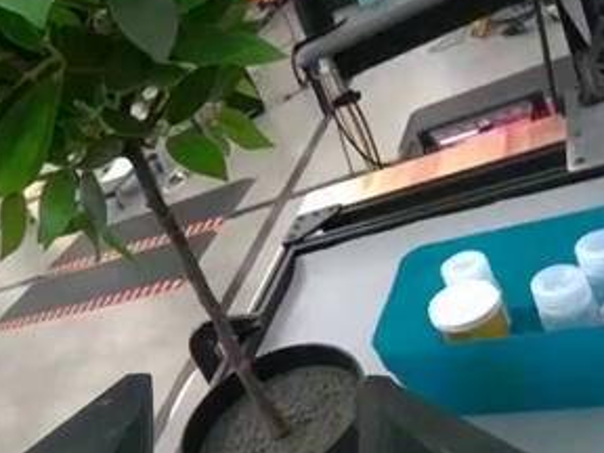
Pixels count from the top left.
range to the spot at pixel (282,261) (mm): 751
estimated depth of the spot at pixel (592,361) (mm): 409
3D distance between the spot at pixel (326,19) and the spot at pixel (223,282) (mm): 1991
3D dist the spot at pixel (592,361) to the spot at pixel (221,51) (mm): 283
